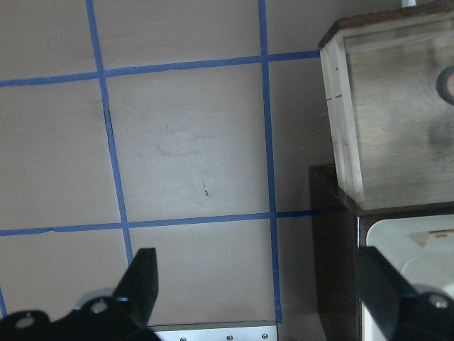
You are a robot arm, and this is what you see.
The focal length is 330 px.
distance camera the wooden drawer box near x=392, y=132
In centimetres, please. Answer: 37.1 cm.
